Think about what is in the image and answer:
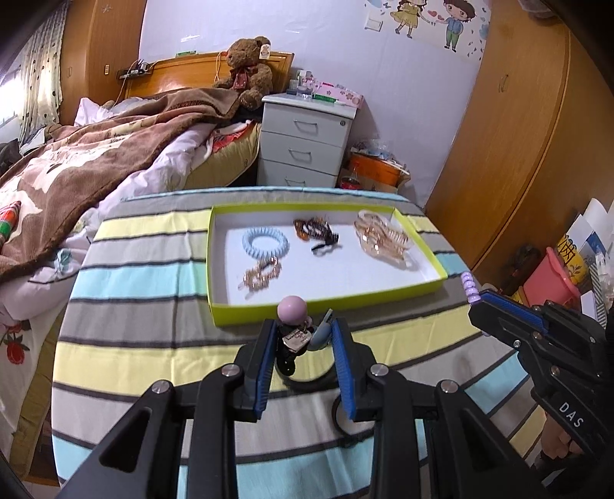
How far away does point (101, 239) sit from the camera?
0.780ft

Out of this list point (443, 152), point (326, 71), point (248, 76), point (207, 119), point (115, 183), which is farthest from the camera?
point (443, 152)

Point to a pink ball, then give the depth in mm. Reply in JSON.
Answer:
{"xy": [292, 311], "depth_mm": 110}

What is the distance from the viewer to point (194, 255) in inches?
9.89

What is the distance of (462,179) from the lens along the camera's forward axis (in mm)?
902

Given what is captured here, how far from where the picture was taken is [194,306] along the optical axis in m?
0.21

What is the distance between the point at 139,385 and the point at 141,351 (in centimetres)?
3.3

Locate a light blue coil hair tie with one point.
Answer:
(265, 239)

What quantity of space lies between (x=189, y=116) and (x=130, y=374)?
859 millimetres

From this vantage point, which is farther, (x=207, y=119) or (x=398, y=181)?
(x=398, y=181)

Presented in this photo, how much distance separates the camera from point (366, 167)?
1139mm

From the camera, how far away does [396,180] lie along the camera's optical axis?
3.794ft

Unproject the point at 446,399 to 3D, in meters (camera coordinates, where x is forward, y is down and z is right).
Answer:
(0.056, 0.043, 0.045)

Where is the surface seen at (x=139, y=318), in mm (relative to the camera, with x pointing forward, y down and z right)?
(183, 52, -158)

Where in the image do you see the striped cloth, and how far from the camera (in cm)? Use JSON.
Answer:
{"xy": [153, 345], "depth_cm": 17.0}

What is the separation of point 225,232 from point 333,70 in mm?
1310

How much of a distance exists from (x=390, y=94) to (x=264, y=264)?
1347mm

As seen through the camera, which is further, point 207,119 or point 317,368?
point 207,119

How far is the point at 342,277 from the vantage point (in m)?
0.27

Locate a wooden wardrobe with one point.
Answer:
[517,153]

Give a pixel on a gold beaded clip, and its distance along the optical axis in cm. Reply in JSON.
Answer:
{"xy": [263, 273], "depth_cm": 24.9}

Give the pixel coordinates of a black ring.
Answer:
(308, 385)

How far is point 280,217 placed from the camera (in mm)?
307
